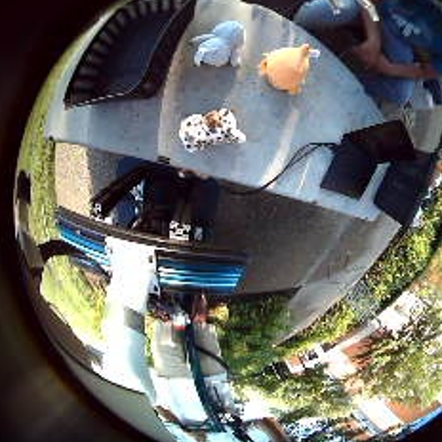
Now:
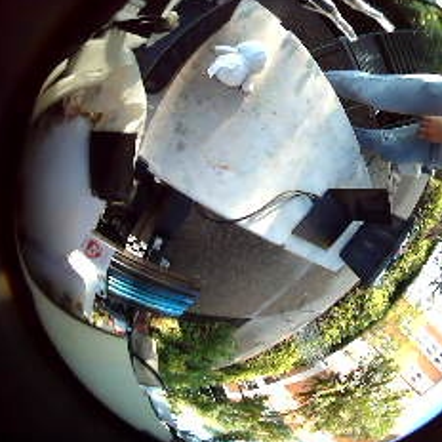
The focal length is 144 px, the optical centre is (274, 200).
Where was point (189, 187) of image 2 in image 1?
[212, 168]
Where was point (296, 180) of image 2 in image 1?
[310, 133]
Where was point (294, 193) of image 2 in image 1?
[312, 146]
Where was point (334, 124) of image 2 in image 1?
[330, 71]
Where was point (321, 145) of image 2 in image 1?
[324, 94]
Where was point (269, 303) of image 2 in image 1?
[315, 269]
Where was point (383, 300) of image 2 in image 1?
[425, 247]
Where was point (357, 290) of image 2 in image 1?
[397, 240]
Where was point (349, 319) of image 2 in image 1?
[395, 272]
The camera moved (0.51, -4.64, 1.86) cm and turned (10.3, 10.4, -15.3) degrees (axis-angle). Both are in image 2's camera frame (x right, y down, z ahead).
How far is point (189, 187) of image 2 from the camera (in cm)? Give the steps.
Match in image 1: (212, 168)
Lens distortion: too large to triangulate
Depth by eye ≈ 37.3 cm
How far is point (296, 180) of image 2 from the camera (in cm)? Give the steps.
Match in image 1: (310, 133)
Lens distortion: too large to triangulate
Depth by eye ≈ 50.3 cm
